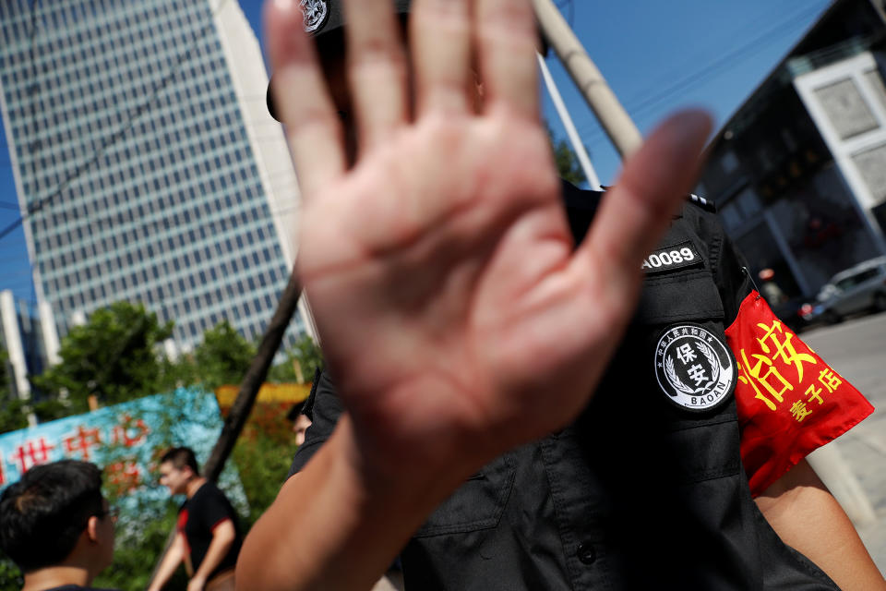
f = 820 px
camera depth of the shirt pocket @ (474, 501)	70.5 cm.
point-to-point distance the shirt pocket @ (474, 501)–the white circular badge @ (694, 367)	23.2 cm.
camera-to-red banner @ (784, 395) distance	78.6 cm.
camera-nearest of the white circular badge @ (694, 367) and the spot at pixel (380, 226)	The spot at pixel (380, 226).
Euclidean distance the spot at pixel (664, 277) to the red banner @ (784, 395)	16.4 cm.
the spot at pixel (380, 226) → the spot at pixel (785, 360) length	53.6 cm.
measured depth of the spot at pixel (785, 360)	81.0 cm.
farther of the spot at pixel (317, 130) and the spot at pixel (664, 277)	The spot at pixel (664, 277).
